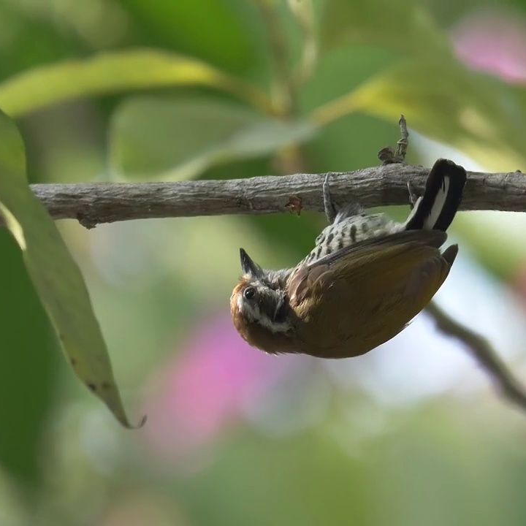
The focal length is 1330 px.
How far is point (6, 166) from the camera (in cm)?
30.7
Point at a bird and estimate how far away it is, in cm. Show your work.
Pixel: (353, 276)
Opposite edges: (247, 342), (465, 183)
Apparent size = √((465 − 247)² + (342 − 183)²) = 270 px
Real size ≈ 9.2 cm
Distance = focal length × real size / apparent size = 1330 × 9.2 / 270 = 45.3 cm
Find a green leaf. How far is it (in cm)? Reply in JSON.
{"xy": [96, 83], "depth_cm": 49.0}
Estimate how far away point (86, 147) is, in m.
0.632
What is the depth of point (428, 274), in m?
0.432
